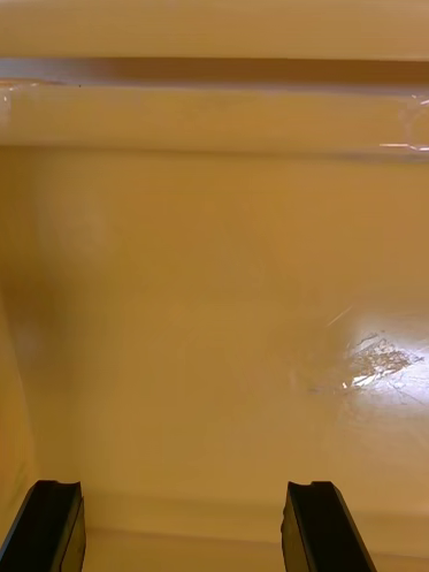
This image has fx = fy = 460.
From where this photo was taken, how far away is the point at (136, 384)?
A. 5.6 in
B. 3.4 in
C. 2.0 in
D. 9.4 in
D

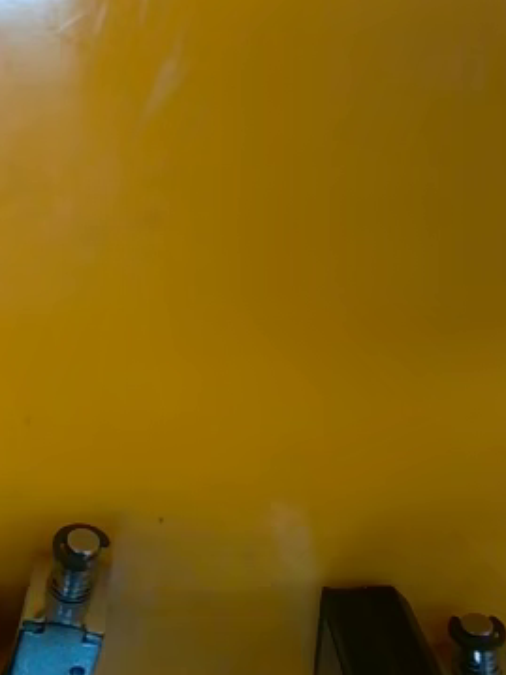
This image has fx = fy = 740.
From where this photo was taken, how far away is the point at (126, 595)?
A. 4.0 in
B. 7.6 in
A

